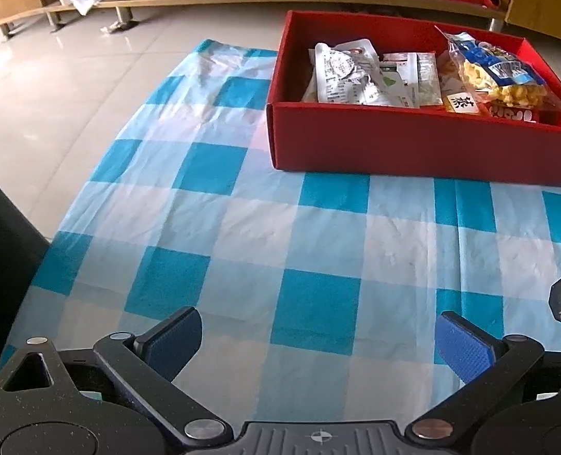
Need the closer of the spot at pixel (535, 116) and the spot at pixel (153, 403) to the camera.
spot at pixel (153, 403)
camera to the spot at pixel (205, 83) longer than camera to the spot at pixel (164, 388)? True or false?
true
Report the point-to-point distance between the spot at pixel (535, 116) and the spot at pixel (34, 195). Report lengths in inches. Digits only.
34.9
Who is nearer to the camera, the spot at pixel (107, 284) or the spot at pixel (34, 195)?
spot at pixel (107, 284)
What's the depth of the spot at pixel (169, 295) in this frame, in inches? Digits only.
10.7
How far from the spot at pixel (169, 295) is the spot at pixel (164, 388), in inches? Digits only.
8.1
